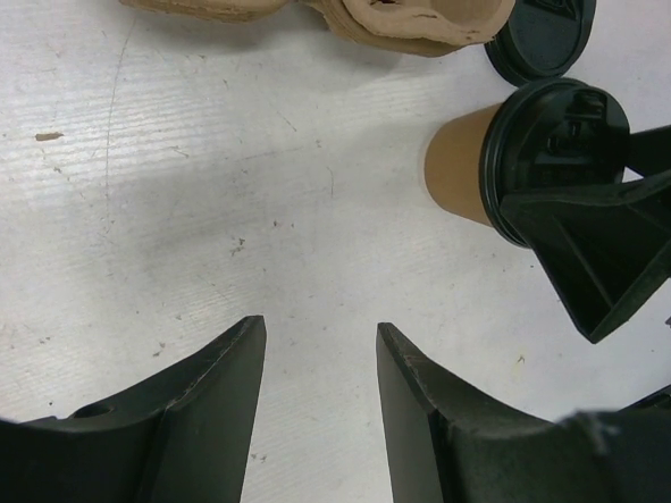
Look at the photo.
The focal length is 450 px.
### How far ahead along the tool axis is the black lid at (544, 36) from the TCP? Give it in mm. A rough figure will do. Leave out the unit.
246

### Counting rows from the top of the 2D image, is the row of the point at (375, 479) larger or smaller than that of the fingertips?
larger

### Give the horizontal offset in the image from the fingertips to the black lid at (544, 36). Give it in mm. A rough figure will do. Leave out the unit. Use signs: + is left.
-148

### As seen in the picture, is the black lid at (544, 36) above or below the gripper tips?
above

